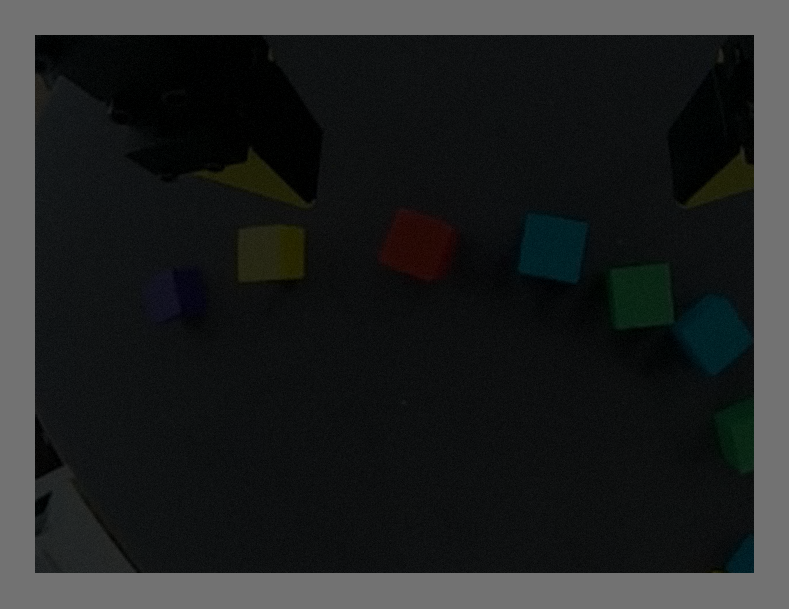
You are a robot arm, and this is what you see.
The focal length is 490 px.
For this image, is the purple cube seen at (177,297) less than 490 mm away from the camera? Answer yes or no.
Yes.
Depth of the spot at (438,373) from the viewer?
280 mm or so.
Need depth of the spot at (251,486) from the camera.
Maybe 325 mm.
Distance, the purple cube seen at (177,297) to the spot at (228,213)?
About 64 mm.
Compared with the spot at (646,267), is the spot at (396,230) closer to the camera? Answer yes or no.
No.
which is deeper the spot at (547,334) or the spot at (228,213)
The spot at (228,213) is further.
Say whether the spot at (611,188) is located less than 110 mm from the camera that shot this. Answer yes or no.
No.
